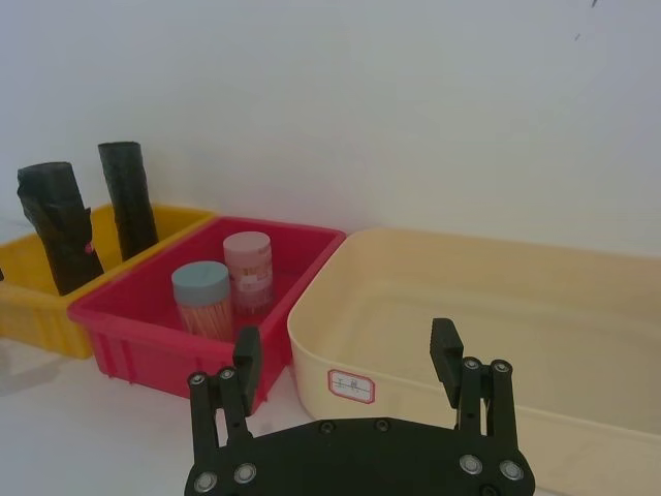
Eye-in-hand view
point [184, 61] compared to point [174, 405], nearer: Point [174, 405].
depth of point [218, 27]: 18 inches.
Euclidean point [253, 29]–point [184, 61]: 4 inches.
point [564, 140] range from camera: 15 inches.
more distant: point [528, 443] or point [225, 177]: Point [225, 177].
